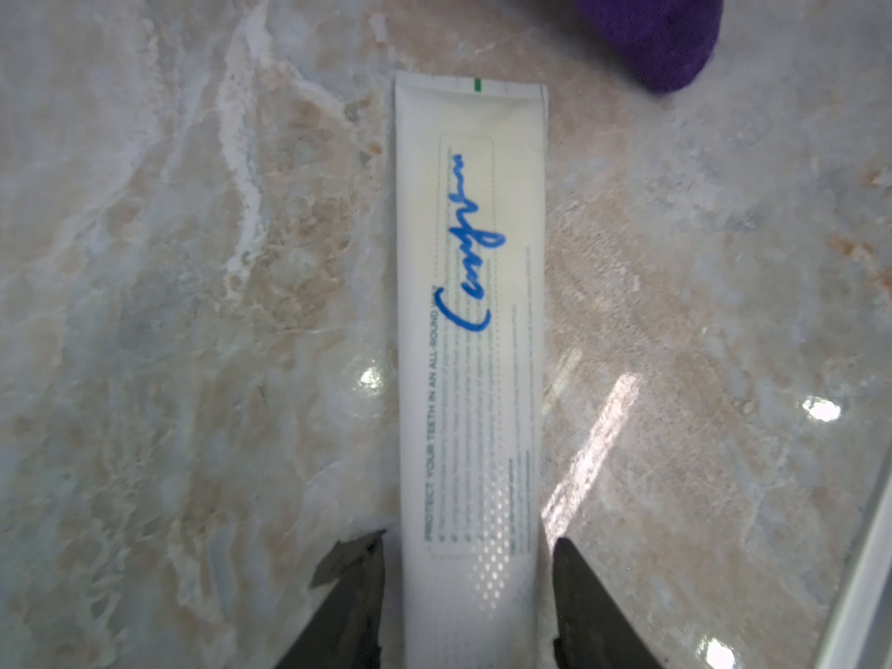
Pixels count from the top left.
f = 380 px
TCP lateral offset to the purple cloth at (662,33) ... right by 5.8 centimetres
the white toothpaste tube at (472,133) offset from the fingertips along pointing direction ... 6.9 centimetres
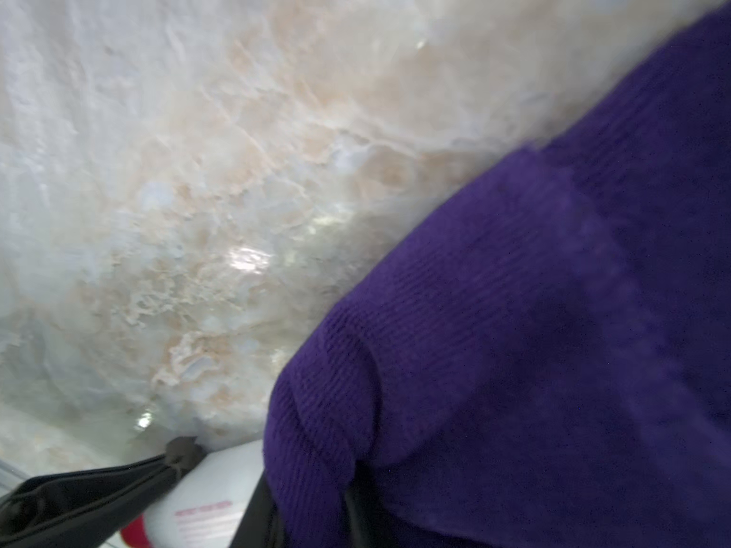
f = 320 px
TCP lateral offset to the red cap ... left by 8.0 centimetres
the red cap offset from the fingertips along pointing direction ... 1.2 centimetres
